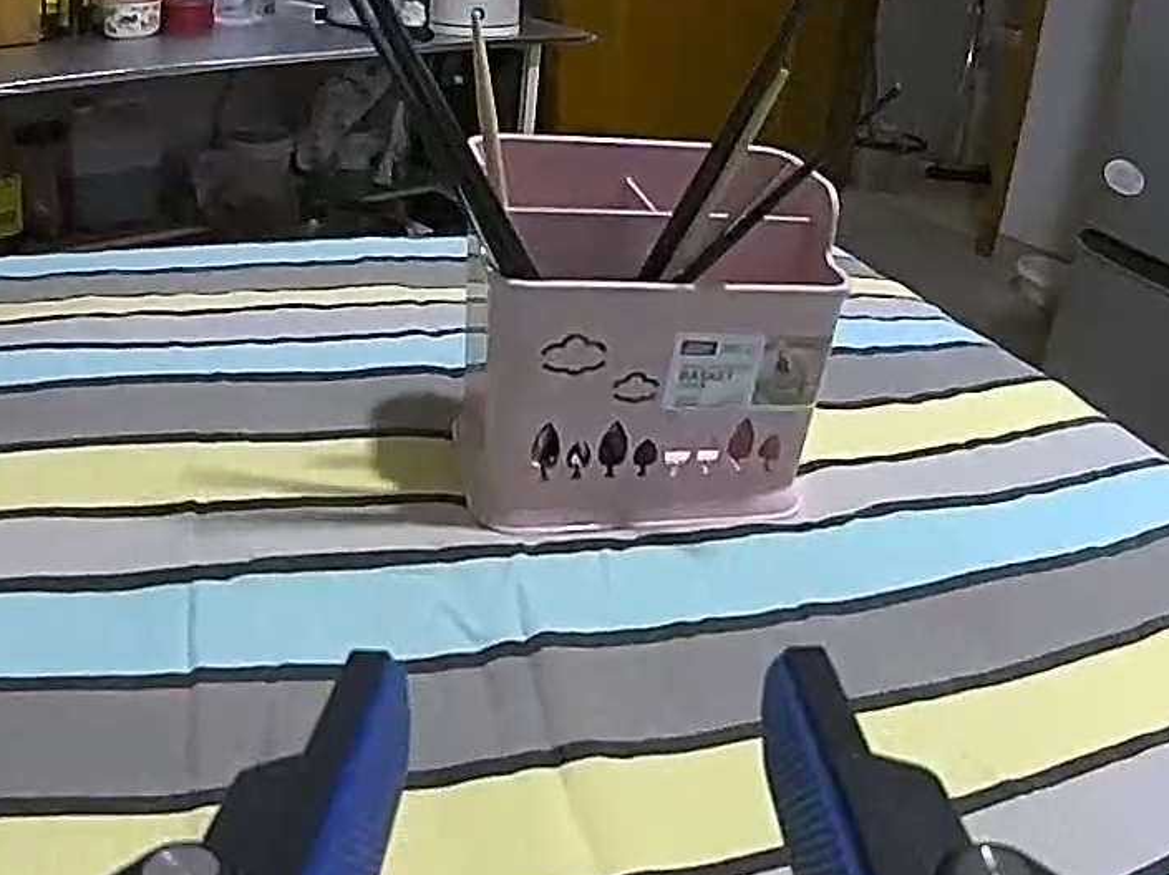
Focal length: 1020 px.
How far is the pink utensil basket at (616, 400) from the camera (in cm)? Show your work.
Real span ~ 14.6 cm
Opposite edges: (468, 326), (827, 352)
Span in pixels = sqrt((827 - 468)**2 + (352 - 326)**2) = 360 px
Distance = focal length * real span / span in pixels = 1020 * 14.6 / 360 = 41.4 cm
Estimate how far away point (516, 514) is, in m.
0.42
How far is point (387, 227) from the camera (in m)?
1.64
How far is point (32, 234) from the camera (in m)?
1.48
